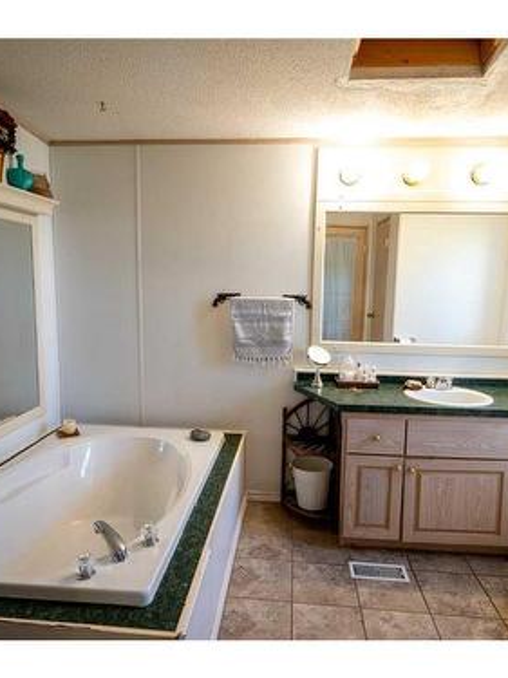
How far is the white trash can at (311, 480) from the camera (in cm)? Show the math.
Opposite edges: (311, 455), (311, 512)
Real size ≈ 34.1 cm
Size in pixels = 512 − 455 = 57 px
Focal length ≈ 420 px
Depth = focal length × real size / size in pixels = 420 × 34.1 / 57 = 251.3 cm
